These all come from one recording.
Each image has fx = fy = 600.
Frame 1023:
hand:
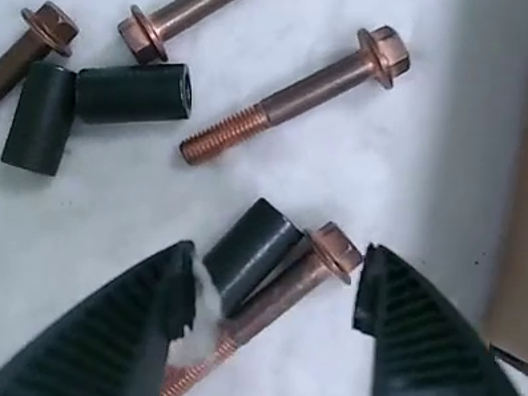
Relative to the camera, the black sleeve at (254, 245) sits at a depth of 6.8in.
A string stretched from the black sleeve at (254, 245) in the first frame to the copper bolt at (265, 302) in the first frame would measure 0.7in.
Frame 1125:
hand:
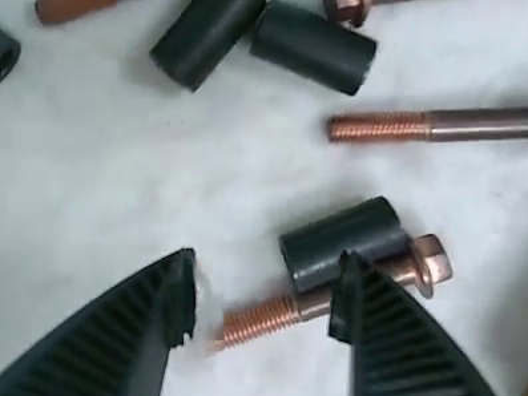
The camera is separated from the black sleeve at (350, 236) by 6.7in.
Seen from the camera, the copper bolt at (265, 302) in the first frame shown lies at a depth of 6.9in.
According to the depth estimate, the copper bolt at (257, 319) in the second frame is 7.1in from the camera.
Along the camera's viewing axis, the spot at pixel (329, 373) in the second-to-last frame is 7.2in out.
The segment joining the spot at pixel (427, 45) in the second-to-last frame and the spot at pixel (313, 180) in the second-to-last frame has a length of 2.1in.
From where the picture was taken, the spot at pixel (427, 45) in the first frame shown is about 7.2in away.
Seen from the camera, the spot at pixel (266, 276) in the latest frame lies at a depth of 7.2in.
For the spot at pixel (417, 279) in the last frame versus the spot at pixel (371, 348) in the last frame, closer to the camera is the spot at pixel (371, 348) in the last frame.
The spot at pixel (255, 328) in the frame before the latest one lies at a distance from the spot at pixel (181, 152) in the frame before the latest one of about 2.3in.
